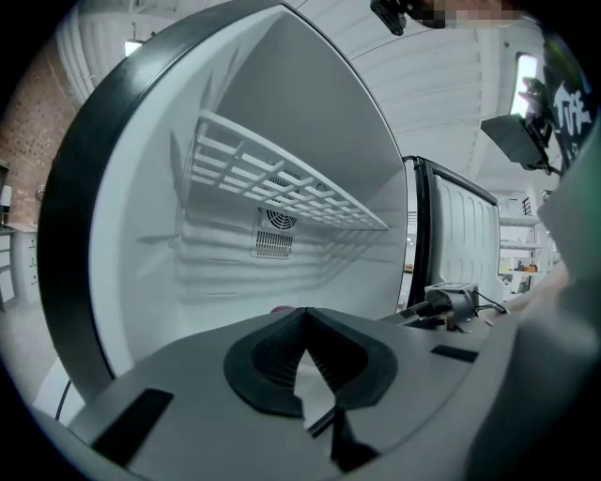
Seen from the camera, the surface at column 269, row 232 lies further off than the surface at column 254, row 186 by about 10.9 cm.
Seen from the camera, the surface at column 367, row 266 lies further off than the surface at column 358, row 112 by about 14.8 cm.
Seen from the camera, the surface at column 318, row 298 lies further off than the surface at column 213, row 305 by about 18.0 cm.
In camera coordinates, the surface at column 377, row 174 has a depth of 29.5 cm.
